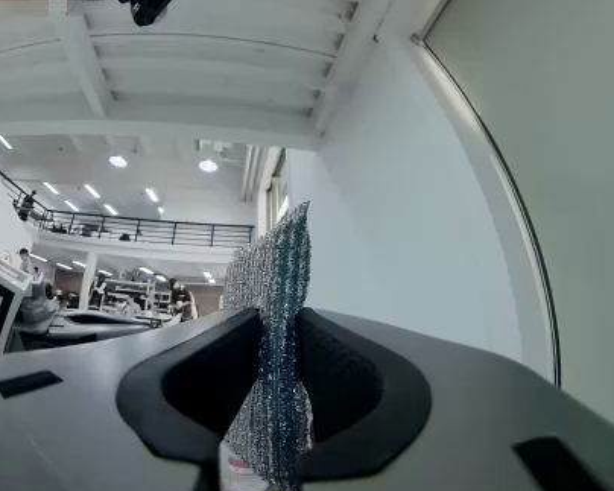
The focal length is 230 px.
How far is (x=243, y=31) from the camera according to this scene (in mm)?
1036

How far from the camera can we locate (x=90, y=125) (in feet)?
4.212

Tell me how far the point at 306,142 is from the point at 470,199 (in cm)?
154.8

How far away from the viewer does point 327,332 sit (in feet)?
0.298

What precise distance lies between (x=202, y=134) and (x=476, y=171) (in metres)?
1.894

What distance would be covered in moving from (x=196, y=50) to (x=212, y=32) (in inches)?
7.35

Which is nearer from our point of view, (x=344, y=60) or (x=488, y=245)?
(x=488, y=245)

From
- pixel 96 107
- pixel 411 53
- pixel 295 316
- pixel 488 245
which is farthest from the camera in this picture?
pixel 96 107

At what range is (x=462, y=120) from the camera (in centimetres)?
75.1

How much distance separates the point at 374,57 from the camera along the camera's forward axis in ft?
3.607

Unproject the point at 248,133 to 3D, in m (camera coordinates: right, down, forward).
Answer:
(-0.487, -0.926, 1.713)

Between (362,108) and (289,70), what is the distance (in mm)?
673

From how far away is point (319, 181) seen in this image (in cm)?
205.4

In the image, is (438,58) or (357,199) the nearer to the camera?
(438,58)

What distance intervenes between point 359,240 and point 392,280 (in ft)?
1.243

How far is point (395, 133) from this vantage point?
104.4 cm

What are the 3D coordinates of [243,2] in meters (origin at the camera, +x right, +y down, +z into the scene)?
(-0.354, -1.407, 0.841)

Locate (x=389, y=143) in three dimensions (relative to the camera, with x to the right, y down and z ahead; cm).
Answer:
(44.9, -51.7, 110.1)

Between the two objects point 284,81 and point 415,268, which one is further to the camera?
point 284,81

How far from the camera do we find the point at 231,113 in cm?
166.6

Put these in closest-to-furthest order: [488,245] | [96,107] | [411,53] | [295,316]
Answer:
[295,316], [488,245], [411,53], [96,107]

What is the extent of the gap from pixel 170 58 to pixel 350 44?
1284 mm

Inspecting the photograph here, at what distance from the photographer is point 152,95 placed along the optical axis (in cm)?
139.0
